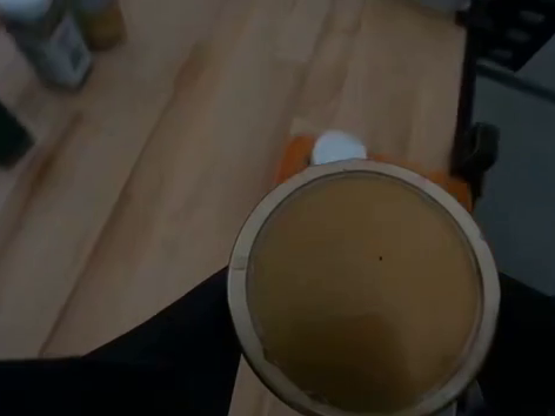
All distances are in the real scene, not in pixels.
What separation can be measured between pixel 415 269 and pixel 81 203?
0.371 m

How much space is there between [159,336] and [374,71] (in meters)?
0.483

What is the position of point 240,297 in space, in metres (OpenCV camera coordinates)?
(-0.008, 0.019, 0.082)

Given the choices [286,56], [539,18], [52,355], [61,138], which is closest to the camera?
[52,355]

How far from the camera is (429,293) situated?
3.11 inches

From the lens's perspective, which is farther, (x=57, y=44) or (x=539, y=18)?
(x=539, y=18)

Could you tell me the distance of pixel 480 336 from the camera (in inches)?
2.95

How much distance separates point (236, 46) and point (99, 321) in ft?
1.109

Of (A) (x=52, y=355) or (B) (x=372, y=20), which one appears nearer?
(A) (x=52, y=355)

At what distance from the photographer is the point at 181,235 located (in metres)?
0.380

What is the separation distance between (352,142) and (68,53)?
290mm

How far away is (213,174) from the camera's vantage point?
0.406 metres

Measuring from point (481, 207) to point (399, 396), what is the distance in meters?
1.484

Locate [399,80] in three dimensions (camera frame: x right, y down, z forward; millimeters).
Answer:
(157, -165, 479)

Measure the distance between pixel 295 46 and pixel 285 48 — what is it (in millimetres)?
15

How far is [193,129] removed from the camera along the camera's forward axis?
16.62 inches

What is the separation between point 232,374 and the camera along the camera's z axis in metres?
0.087

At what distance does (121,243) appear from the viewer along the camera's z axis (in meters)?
0.372

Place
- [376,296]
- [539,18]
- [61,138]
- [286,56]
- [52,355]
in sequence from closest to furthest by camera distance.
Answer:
[376,296], [52,355], [61,138], [286,56], [539,18]

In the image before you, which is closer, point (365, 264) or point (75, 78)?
point (365, 264)

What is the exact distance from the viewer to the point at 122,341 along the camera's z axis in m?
0.064

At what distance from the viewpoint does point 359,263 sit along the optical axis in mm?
83

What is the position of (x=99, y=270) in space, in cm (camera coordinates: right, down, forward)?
(-16.2, 5.8, 36.1)
